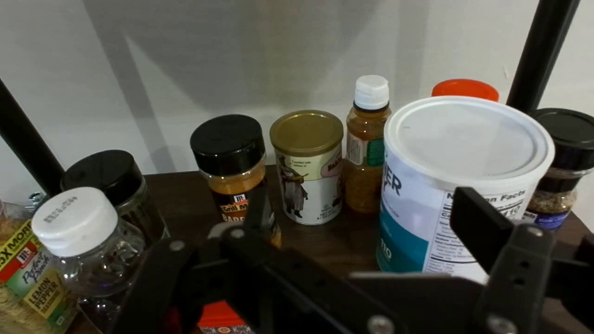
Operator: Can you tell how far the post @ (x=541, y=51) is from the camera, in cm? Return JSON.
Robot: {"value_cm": 31.7}
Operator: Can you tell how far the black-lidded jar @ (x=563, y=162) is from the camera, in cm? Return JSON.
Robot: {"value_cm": 23.5}
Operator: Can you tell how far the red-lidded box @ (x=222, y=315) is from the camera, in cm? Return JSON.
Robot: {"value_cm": 21.0}
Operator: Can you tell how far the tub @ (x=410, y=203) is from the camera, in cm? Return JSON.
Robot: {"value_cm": 23.0}
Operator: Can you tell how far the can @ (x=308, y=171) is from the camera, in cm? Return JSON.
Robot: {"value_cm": 31.3}
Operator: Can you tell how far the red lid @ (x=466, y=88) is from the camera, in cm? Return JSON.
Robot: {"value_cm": 29.4}
